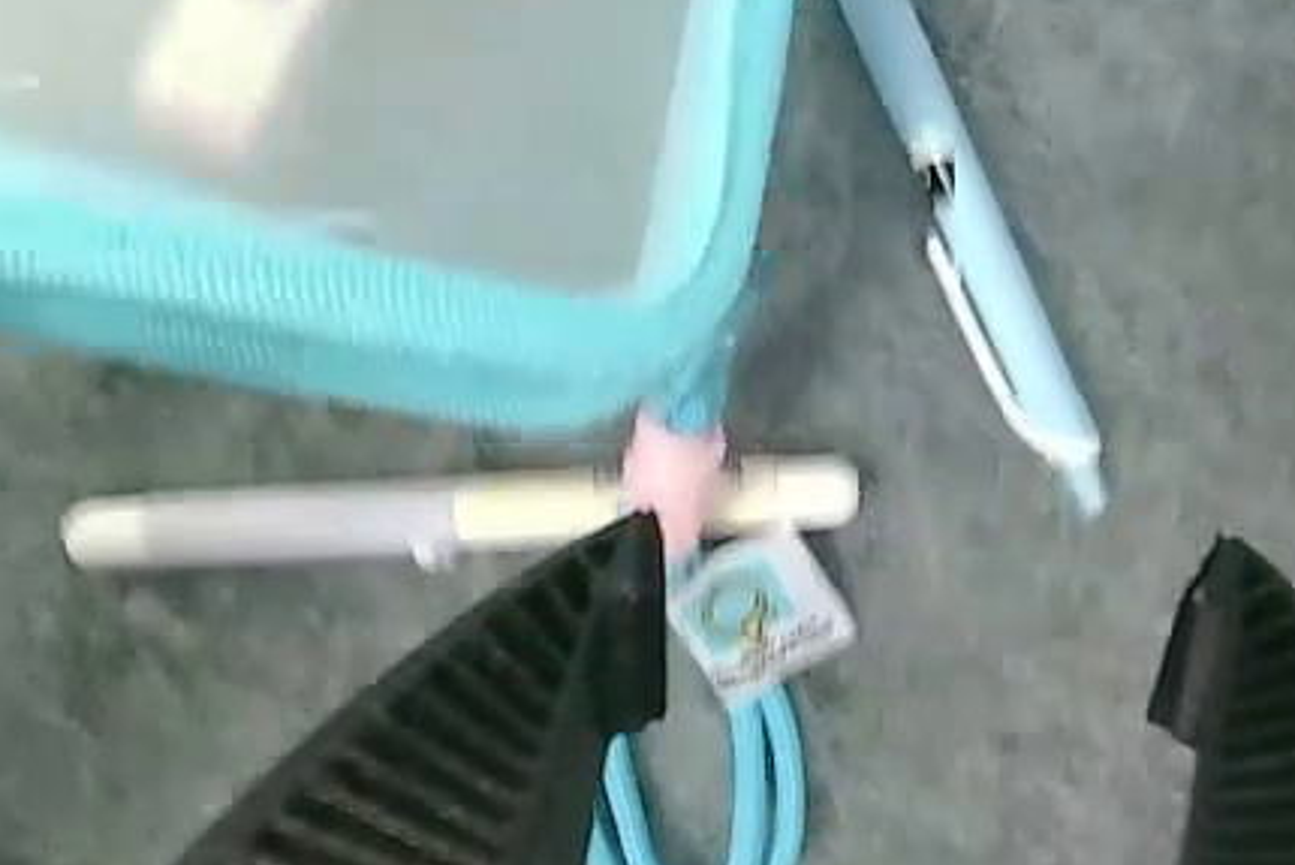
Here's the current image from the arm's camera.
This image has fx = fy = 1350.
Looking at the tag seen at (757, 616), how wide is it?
Maybe 29 mm.
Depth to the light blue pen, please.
Estimated at 243 mm.
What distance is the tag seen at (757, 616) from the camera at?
It's 252 mm away.
